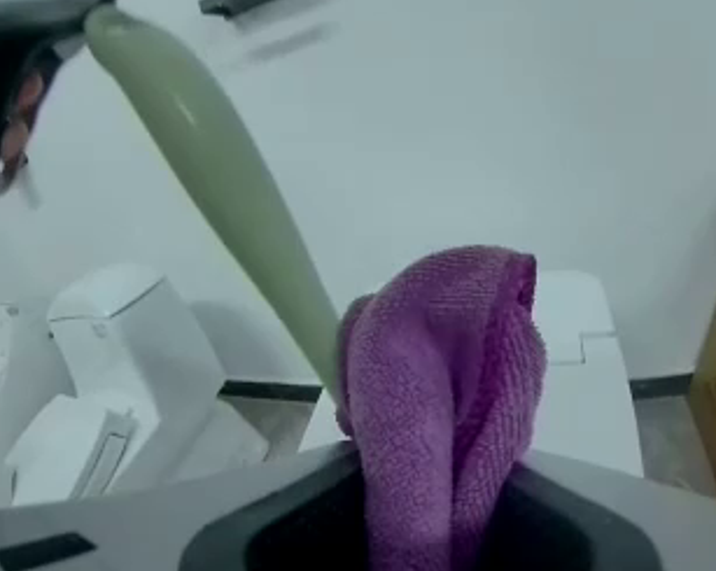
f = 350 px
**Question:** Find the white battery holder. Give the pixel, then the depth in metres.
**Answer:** I can't see the white battery holder here.

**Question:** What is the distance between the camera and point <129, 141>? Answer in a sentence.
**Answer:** Relative to the camera, point <129, 141> sits at a depth of 0.741m.

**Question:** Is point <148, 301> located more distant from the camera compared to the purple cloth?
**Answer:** Yep

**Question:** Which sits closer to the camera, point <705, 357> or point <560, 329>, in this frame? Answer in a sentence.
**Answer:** Depth-wise, of point <705, 357> and point <560, 329>, the nearer is point <560, 329>.

